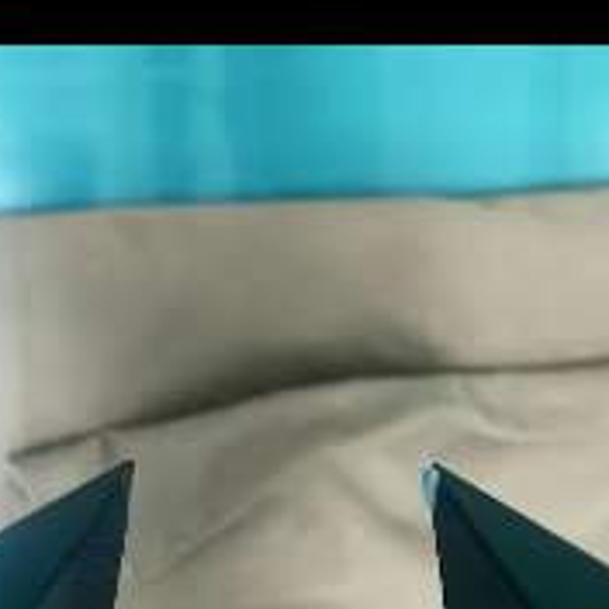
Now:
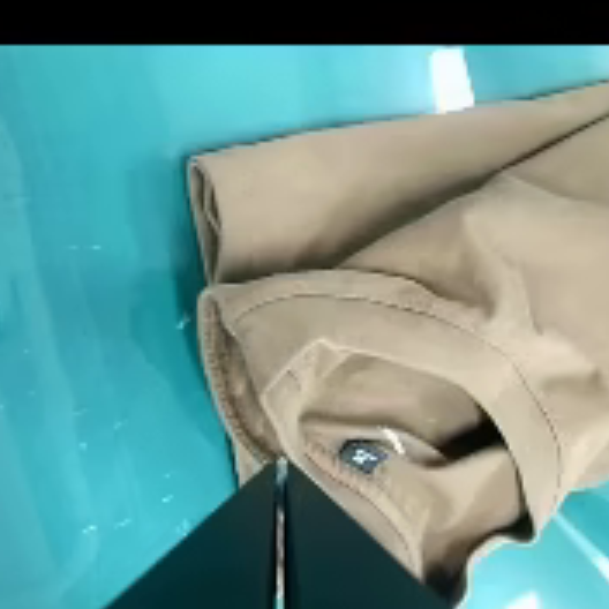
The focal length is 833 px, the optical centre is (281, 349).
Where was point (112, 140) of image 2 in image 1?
[188, 166]
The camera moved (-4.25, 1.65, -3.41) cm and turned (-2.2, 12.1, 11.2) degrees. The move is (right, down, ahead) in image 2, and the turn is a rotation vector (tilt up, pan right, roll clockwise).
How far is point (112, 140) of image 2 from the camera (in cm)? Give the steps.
In image 1: (188, 166)
Lens distortion: small
Corrected for the turn = (188, 166) rotated by (2.2, -12.1, -11.2) degrees = (-38, 163)
Disparity in x = -38 − 112 = -150 px
Pixels from centre = -38 − 281 = -319 px
Depth = (focal length × move right − pixels from centre × move ahead) / disparity = (833 × (-4.25) − (-319) × (-3.41)) / (-150) = (-3540.25 − 1087.79) / (-150) = -4628.04 / (-150) = 30.9 cm
